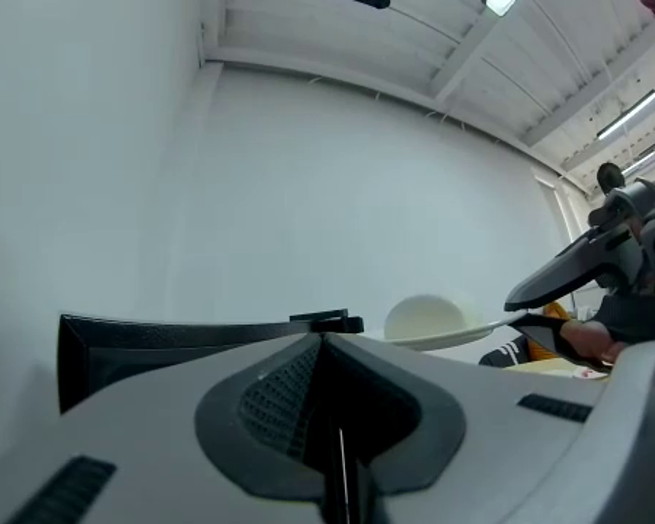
Input: Point (258, 166) or point (504, 284), which one's closer?
Output: point (258, 166)
Input: How far from the camera would you say point (367, 248) is, in metres? Roughly is fine.
Output: about 1.3 m
Input: How far does point (430, 255) lie from the point of view of this shot, in metres? Roughly is fine.
Output: about 1.4 m
Input: Depth of point (358, 143) from the viewer, in metres? Roughly is fine.
Output: about 1.4 m
Input: dist point (504, 284) to point (373, 246), in metres? Roughly is fine.
Output: about 1.2 m
